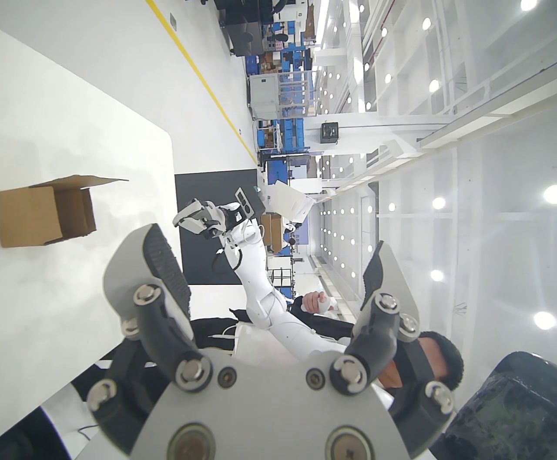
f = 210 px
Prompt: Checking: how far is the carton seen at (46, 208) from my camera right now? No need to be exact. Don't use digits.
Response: two hundred sixty-three millimetres

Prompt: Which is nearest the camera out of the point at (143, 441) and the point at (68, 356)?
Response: the point at (143, 441)

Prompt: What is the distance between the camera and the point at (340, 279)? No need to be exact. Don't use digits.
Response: six thousand seven hundred nineteen millimetres

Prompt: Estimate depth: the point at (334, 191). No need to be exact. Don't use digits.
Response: six thousand eight hundred nine millimetres

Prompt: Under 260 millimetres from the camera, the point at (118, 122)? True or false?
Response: false

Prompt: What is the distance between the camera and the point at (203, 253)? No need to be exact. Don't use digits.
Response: one thousand three hundred seventy-two millimetres

